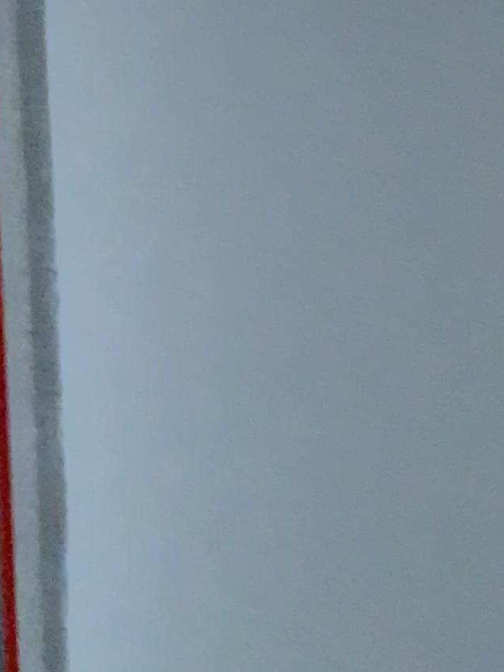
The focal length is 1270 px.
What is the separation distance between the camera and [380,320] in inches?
30.4

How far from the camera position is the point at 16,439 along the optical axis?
1.25 metres

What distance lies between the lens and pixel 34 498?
1.26m

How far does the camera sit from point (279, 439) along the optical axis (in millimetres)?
898

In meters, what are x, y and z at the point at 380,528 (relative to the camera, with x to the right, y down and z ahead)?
(0.08, 0.12, 0.81)

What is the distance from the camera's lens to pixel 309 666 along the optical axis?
0.91 meters

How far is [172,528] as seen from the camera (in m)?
1.06

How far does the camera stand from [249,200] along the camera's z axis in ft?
2.89

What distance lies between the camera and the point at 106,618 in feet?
3.92

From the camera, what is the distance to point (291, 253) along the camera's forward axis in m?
0.85
